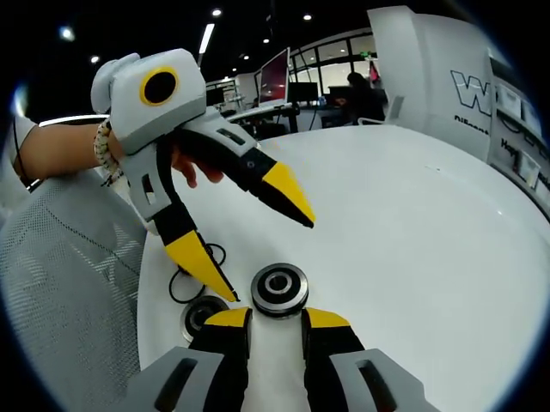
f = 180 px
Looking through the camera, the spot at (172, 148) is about 126 mm away.
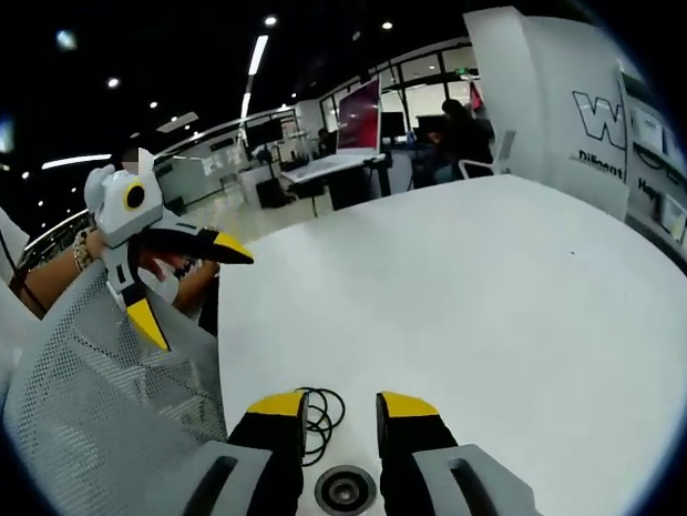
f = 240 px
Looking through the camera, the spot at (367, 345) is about 229 mm away.
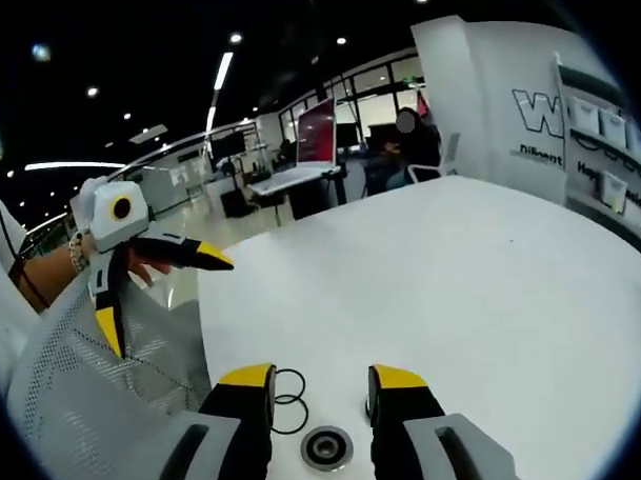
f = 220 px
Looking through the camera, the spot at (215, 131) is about 4035 mm away.
